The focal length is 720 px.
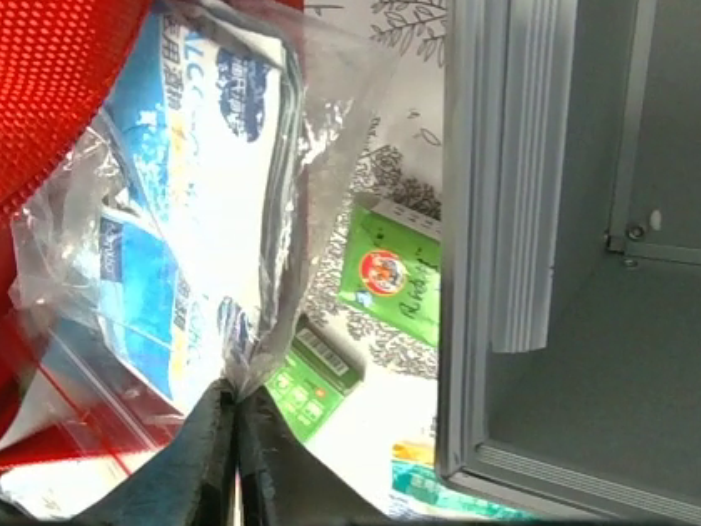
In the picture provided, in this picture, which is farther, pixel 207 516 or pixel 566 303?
pixel 566 303

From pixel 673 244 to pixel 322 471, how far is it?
149 millimetres

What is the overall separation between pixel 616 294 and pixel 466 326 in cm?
8.6

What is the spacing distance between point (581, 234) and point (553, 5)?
0.287 feet

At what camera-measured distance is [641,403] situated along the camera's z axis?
0.139 m

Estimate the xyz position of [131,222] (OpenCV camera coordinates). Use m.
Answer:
(-0.039, -0.007, 0.123)

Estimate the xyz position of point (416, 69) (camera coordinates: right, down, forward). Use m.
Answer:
(0.019, -0.059, 0.229)

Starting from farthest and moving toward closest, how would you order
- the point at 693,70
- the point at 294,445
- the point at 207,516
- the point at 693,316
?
the point at 693,70
the point at 693,316
the point at 294,445
the point at 207,516

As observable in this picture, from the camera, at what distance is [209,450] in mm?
100

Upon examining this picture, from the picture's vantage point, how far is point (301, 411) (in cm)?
27.5

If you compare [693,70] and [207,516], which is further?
[693,70]

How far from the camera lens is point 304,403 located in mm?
272

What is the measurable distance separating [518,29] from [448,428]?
6.1 centimetres

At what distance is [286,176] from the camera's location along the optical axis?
0.110 m

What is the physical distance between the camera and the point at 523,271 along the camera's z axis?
11.3cm

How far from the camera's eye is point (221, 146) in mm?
110

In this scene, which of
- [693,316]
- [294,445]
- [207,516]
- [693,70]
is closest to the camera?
[207,516]

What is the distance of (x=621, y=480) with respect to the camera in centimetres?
11.7

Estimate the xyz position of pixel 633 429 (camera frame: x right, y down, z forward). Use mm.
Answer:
(48, 29, 130)

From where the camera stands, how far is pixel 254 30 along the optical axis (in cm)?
10.3

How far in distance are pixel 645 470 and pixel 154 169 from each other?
3.62 inches

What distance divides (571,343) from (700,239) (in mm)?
67

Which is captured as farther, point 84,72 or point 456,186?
point 456,186
